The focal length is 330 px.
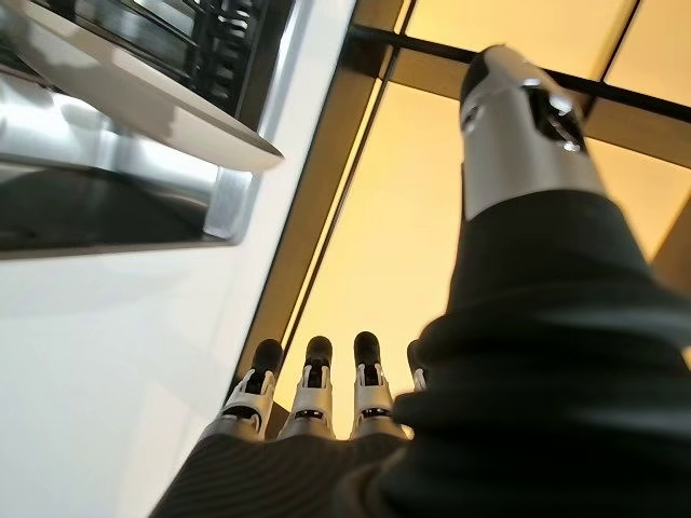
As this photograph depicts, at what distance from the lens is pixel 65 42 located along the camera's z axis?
15.0 cm

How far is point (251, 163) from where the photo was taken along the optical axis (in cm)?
23.4

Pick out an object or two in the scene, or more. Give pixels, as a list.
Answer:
- yellow window panel (378, 216)
